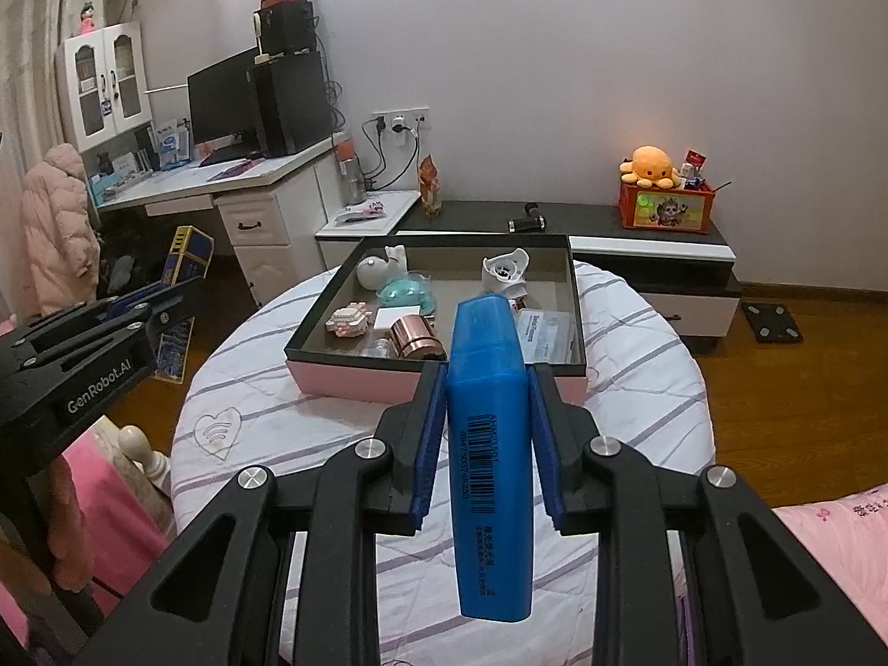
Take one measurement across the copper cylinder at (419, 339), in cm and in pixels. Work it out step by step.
Physical size: about 3.9 cm
Endpoints: (396, 351), (433, 333)
Size in the image = sqrt((433 - 396)^2 + (351 - 333)^2) = 41 px
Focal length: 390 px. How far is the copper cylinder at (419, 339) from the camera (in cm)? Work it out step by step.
Distance = focal length * physical size / size in the image = 390 * 3.9 / 41 = 37.1 cm
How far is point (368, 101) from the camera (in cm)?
143.4
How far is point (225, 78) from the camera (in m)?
1.280
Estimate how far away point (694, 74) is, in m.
1.151
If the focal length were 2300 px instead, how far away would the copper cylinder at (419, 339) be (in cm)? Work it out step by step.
Distance = focal length * physical size / size in the image = 2300 * 3.9 / 41 = 218.8 cm
